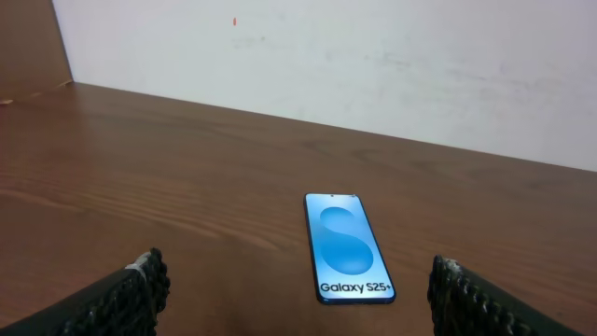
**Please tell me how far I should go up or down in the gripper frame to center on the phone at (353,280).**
0.151 meters down

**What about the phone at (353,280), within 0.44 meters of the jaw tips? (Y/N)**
Y

